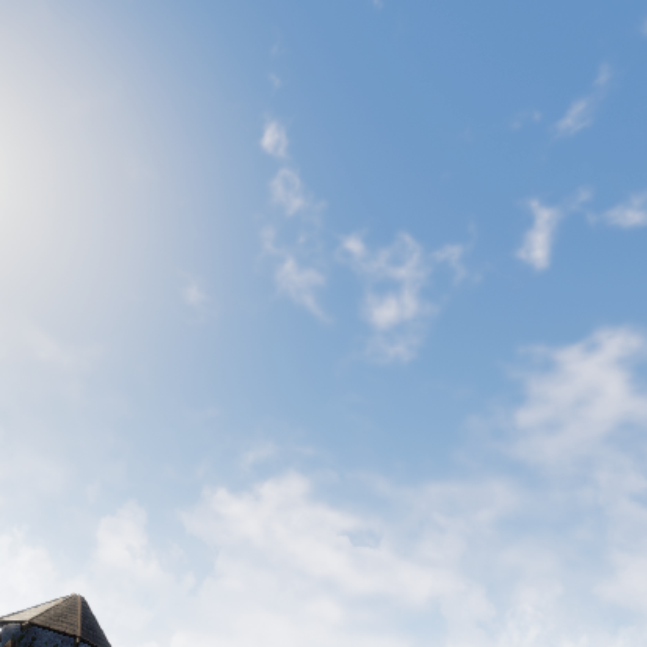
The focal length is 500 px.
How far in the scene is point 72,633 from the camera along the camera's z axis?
21.1 m

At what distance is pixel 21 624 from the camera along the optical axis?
21178 millimetres

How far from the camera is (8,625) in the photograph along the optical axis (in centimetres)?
2147

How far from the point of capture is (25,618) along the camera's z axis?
21376mm

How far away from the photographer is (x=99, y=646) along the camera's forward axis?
21972 mm
